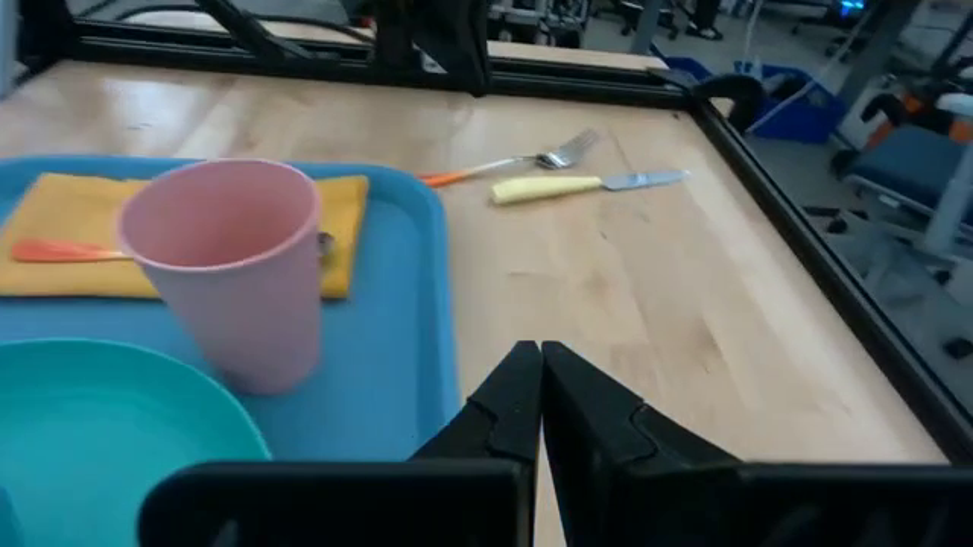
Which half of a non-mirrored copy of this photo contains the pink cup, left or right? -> left
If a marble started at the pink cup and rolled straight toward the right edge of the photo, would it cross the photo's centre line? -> yes
